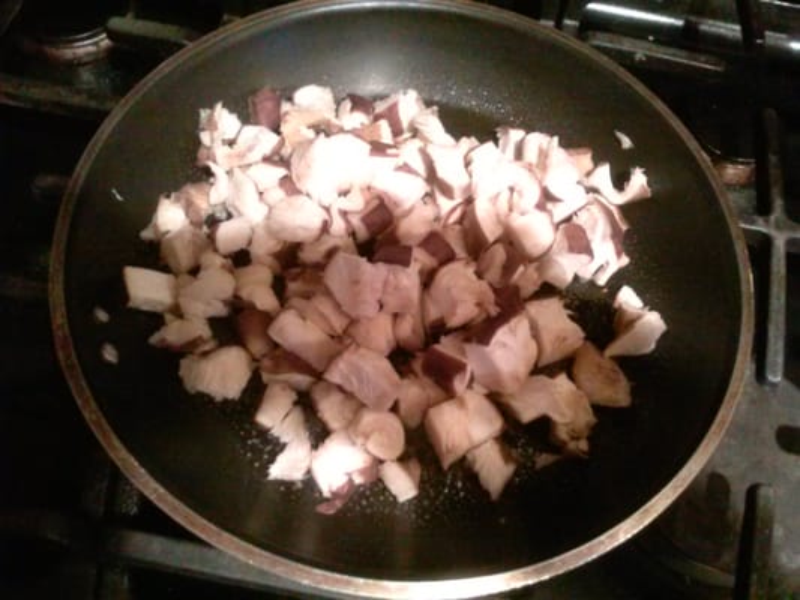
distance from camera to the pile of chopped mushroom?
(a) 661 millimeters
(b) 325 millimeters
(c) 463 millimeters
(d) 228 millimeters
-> (c)
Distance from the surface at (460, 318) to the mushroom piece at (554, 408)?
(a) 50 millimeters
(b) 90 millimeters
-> (a)
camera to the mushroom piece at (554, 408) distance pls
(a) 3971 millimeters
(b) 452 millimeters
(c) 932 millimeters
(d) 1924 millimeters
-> (b)
